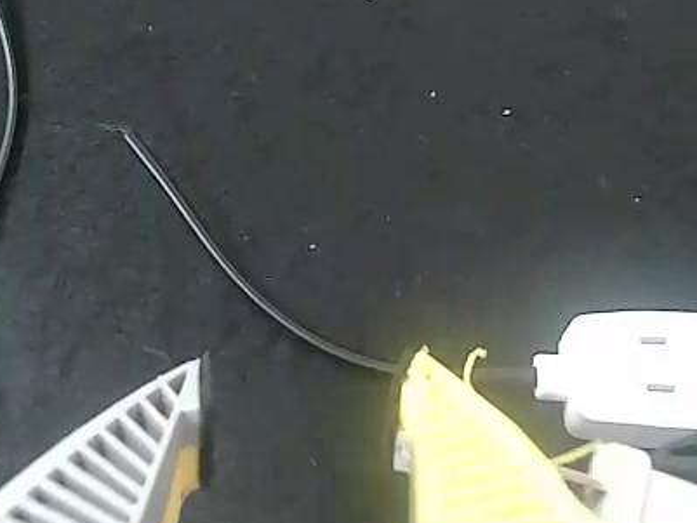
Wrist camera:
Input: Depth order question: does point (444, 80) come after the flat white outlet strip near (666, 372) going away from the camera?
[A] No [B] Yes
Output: [B]
